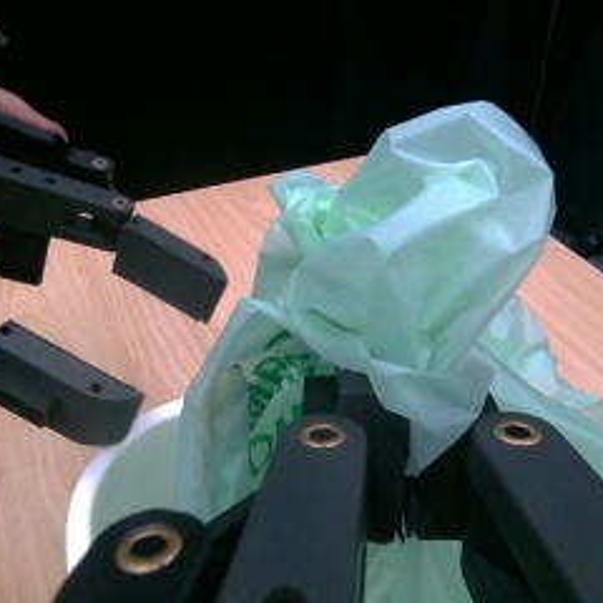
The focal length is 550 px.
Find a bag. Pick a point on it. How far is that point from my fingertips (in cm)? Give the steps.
Where the fingertips would meet: pixel (379, 333), depth ≈ 11.2 cm
Bag: pixel (400, 252), depth ≈ 8.4 cm
Forward = object depth − fingertip depth = 8.4 − 11.2 = -2.8 cm
Right of the fingertips ≈ 0.1 cm
Down from the fingertips ≈ -1.4 cm
Distance = √(forward² + right² + down²) = √((-2.8)² + 0.1² + (-1.4)²) = 3.1 cm
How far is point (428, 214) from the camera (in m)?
0.086
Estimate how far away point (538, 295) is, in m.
0.479
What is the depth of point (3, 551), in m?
0.276
